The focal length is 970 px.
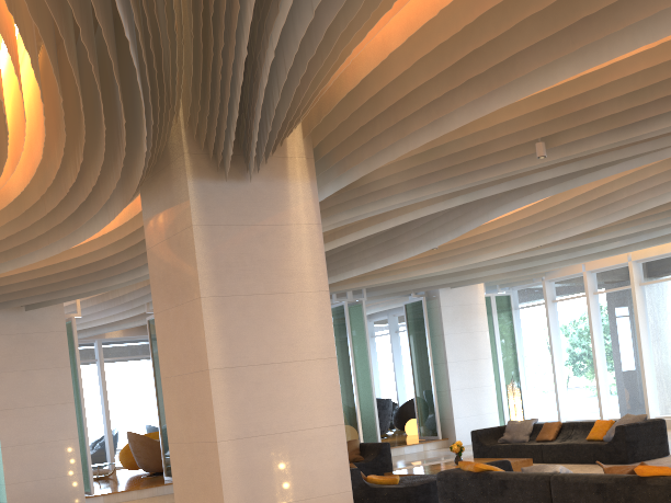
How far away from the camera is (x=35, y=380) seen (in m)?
17.1

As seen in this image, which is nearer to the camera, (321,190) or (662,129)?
(662,129)

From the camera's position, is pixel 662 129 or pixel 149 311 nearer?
pixel 662 129

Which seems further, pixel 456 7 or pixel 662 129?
pixel 662 129

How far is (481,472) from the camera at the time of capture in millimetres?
9408

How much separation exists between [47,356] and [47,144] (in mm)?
8381

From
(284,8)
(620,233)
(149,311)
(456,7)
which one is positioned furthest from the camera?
(149,311)

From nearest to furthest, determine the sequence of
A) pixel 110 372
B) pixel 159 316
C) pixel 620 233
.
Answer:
pixel 159 316 < pixel 620 233 < pixel 110 372

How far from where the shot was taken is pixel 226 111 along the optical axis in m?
7.12

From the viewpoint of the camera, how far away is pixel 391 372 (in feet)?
92.7

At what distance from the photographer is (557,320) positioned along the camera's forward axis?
71.9 ft

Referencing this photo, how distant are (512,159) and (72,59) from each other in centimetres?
449

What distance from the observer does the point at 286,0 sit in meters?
5.13

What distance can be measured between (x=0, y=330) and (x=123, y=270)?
3.85 m

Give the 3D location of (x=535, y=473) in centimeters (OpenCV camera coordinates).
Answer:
(184, 204, 869)

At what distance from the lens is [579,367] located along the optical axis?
21.3m

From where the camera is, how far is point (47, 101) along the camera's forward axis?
9502 millimetres

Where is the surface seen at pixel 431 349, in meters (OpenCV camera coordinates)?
(2.15, 2.18, 21.74)

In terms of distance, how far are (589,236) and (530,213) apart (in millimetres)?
1828

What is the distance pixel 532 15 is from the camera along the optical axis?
6418mm

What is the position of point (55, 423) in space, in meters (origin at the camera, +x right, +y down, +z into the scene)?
(-4.79, 2.98, 17.14)

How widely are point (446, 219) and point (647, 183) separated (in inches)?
107

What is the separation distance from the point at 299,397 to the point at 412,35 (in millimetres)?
3427
